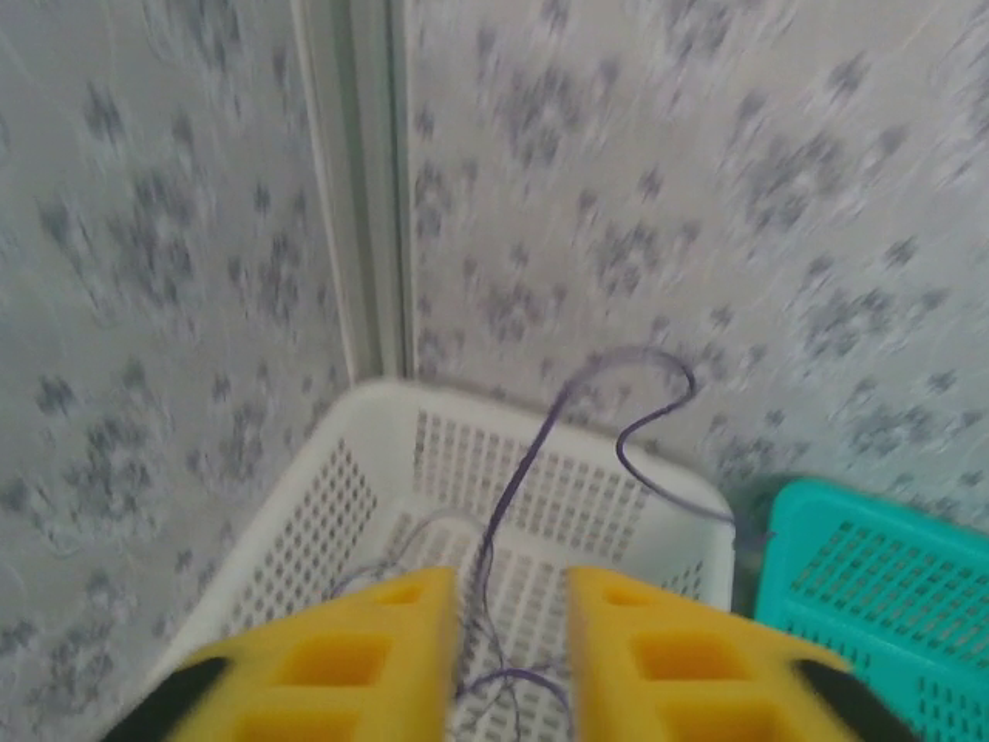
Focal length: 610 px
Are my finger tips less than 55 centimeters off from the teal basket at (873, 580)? Yes.
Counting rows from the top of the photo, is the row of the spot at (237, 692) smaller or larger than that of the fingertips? Larger.
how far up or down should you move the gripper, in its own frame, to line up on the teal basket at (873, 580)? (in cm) 23.0 centimeters down.
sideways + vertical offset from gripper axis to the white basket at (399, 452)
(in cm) 7.9 centimeters to the left and 16.9 centimeters down.
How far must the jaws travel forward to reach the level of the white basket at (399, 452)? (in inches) 11.8 inches.
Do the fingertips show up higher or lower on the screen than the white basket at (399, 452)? Lower.
